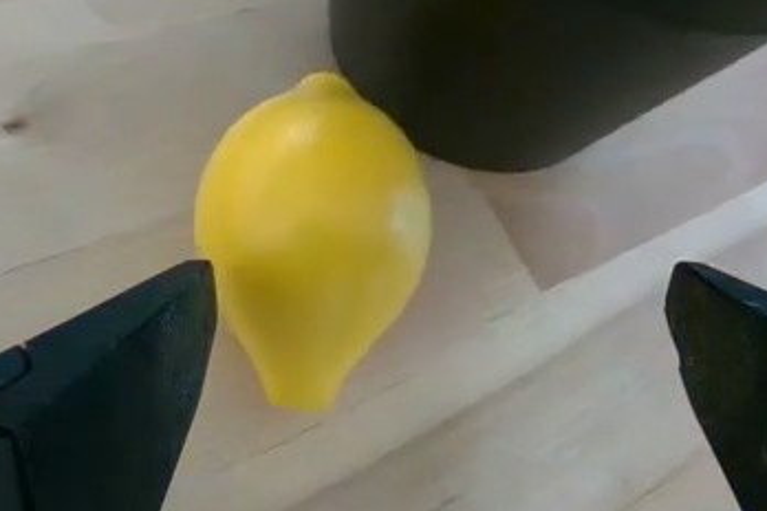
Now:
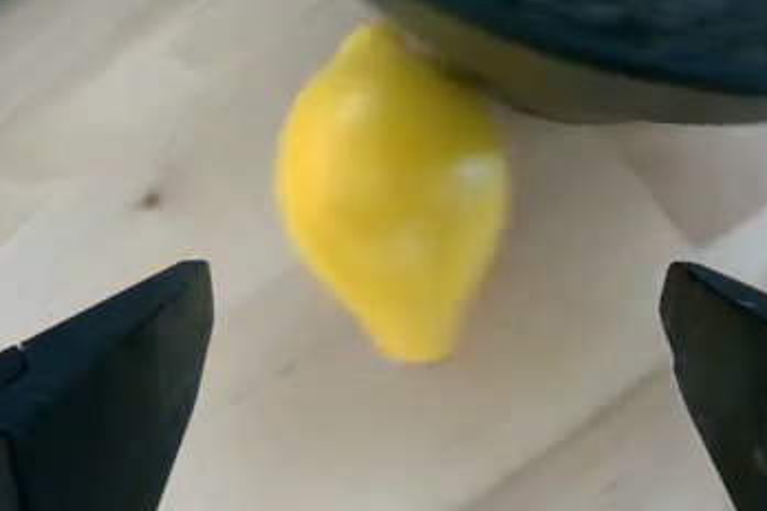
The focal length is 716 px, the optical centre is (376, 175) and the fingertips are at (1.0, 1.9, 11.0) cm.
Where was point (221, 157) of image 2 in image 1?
[108, 106]
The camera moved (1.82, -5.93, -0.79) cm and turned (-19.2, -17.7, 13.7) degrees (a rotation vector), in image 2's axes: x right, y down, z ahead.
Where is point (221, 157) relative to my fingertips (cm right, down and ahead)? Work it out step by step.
Match in image 1: (108, 106)
Lens distortion: small
With the camera's turn undone = (108, 106) rotated by (19.2, 17.7, -13.7) degrees = (292, -97)
Parallax in y = -97 − 157 = -254 px
Pixels from centre = -97 − 175 = -272 px
Depth = (focal length × move down − pixels from centre × move ahead) ÷ parallax = (716 × (-5.93) − (-272) × (-0.79)) ÷ (-254) = (-4245.88 − 214.88) ÷ (-254) = -4460.76 ÷ (-254) = 17.6 cm
Right of the camera = (x − centre x) × depth ÷ focal length = (221 − 376) × 17.6 ÷ 716 = -3.8 cm
Down from the camera = (y − centre y) × depth ÷ focal length = (157 − 175) × 17.6 ÷ 716 = -0.4 cm
Offset = (right, down, depth) − fingertips = (-3.8, -0.4, 17.6) − (1.0, 1.9, 11.0) = (-4.8, -2.3, 6.6) cm
Between the fingers? no
